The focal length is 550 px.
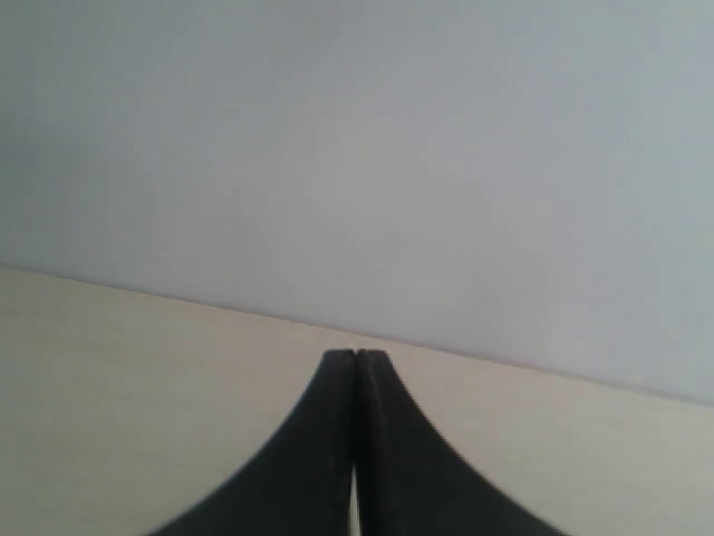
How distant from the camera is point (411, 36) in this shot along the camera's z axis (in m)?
0.624

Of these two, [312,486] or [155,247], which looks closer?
[312,486]

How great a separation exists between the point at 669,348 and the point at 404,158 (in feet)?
1.640

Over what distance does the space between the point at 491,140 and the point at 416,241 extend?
15.8 cm

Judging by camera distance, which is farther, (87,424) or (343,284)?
(343,284)

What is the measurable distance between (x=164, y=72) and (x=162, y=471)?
415 millimetres

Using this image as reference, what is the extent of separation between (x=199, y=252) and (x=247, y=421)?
260mm

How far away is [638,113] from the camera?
686 millimetres

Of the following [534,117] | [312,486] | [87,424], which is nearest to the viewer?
[312,486]

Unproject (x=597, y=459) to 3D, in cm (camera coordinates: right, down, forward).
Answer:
(27.3, 24.3, 62.5)

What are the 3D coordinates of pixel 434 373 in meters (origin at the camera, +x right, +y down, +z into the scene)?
(0.103, 0.168, 0.709)

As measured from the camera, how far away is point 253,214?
68.4cm

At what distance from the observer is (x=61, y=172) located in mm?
639

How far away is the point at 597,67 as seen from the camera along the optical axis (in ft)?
2.166

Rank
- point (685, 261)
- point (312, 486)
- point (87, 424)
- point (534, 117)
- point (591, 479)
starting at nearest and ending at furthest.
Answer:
1. point (312, 486)
2. point (87, 424)
3. point (591, 479)
4. point (534, 117)
5. point (685, 261)

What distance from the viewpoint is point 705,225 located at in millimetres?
750

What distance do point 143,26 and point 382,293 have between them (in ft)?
1.393

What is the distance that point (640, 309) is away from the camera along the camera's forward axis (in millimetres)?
789

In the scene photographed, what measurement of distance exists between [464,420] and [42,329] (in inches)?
17.84

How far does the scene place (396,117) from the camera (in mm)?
657

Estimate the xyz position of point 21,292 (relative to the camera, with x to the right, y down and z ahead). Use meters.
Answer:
(-0.366, 0.053, 0.610)

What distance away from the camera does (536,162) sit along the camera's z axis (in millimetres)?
695
